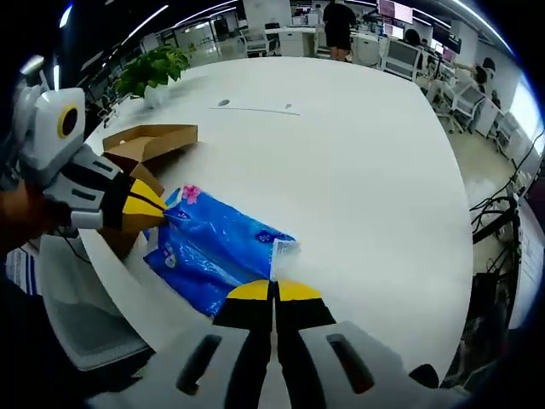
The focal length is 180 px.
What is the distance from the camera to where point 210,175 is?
1.059 ft

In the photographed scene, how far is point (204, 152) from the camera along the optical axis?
1.194 ft

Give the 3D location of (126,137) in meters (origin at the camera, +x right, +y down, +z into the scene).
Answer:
(-0.468, -0.203, 0.401)

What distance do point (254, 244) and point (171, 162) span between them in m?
0.353

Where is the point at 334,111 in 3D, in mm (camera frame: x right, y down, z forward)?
(152, -225, 389)

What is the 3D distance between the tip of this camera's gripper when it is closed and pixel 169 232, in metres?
0.107

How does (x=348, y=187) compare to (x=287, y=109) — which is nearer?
(x=348, y=187)

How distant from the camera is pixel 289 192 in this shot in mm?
279

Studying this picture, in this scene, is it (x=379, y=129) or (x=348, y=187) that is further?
(x=379, y=129)

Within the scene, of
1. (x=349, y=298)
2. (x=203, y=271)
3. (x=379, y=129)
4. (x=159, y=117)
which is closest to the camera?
(x=203, y=271)

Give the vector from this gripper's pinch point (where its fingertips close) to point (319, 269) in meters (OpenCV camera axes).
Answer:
(0.048, 0.032, 0.085)

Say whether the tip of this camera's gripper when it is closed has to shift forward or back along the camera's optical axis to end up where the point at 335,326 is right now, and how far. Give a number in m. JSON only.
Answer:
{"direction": "back", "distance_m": 0.071}

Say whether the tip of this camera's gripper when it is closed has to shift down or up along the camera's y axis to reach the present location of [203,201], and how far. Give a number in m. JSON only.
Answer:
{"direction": "up", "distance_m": 0.055}

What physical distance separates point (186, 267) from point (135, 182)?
0.304ft

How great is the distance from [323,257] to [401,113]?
1.550ft

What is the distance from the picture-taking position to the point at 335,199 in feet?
0.860

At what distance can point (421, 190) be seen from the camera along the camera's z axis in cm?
24.6

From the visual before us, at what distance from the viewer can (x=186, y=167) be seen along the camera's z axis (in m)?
0.348

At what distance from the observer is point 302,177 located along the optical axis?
0.291 meters

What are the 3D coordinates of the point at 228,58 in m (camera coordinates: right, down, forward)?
(-1.178, -3.780, 3.516)

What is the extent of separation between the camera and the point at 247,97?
0.481 meters

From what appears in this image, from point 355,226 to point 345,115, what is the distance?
0.288 metres

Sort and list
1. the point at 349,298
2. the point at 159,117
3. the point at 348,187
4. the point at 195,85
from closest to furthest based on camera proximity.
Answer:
the point at 349,298 → the point at 348,187 → the point at 159,117 → the point at 195,85

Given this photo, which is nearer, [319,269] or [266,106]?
[319,269]

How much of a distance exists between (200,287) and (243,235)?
5.6 cm

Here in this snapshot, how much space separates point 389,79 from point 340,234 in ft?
2.511

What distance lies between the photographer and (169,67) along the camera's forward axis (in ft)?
1.630
